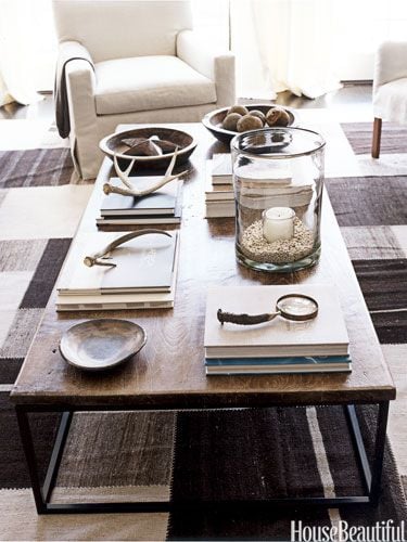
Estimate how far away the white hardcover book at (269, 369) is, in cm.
125.6
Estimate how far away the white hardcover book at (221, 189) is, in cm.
181.7
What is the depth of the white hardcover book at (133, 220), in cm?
181.0
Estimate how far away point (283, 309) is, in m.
1.314
